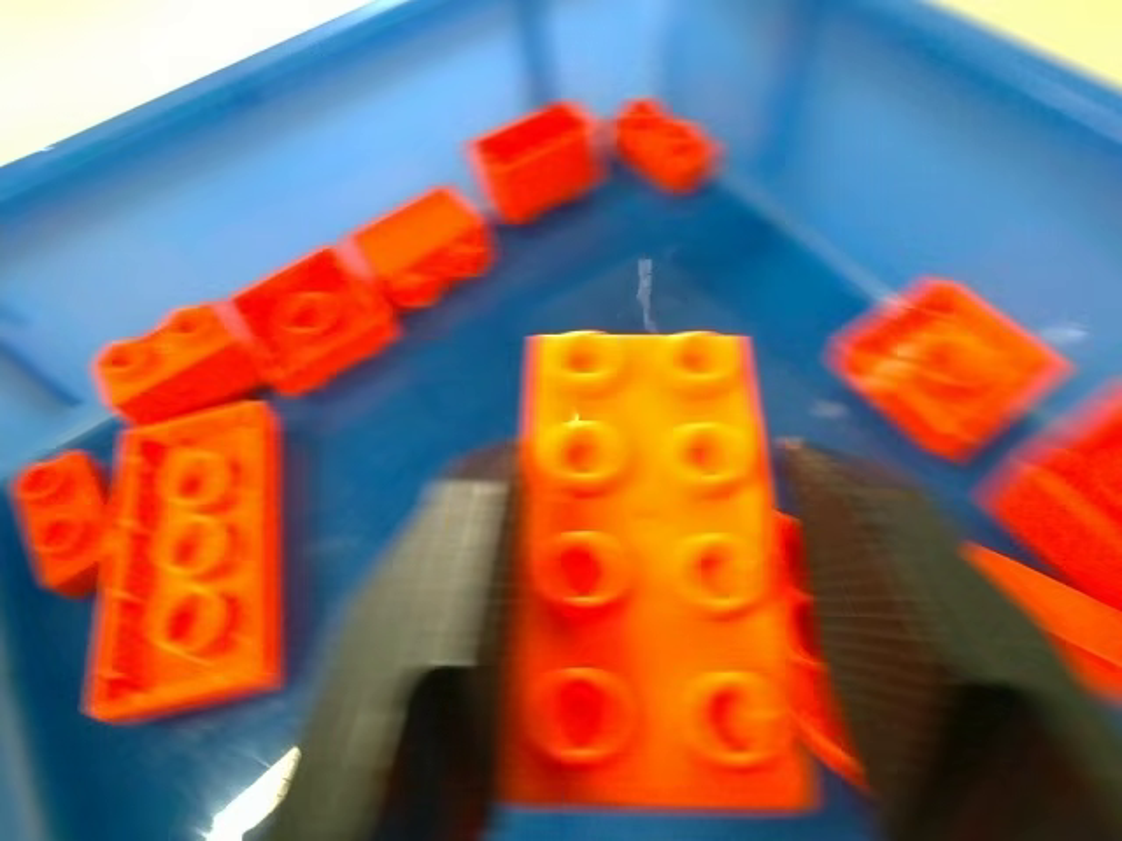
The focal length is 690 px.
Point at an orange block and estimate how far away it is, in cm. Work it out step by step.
Location: (647, 561)
Edges: (657, 807), (668, 334)
Span in pixels = sqrt((668 - 657)^2 + (807 - 334)^2) = 473 px
Real span: about 6.7 cm
Distance = focal length * real span / span in pixels = 690 * 6.7 / 473 = 9.8 cm
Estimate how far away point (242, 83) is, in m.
0.17
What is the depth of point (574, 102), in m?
0.20
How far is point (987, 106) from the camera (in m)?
0.13
